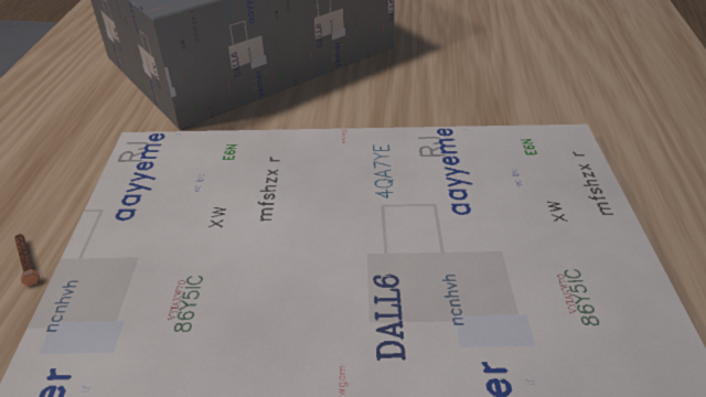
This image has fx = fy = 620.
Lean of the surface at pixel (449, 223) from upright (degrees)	90
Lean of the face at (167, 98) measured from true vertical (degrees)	1
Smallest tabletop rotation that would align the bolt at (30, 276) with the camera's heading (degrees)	30
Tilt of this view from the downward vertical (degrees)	49
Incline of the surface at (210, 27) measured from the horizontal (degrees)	90
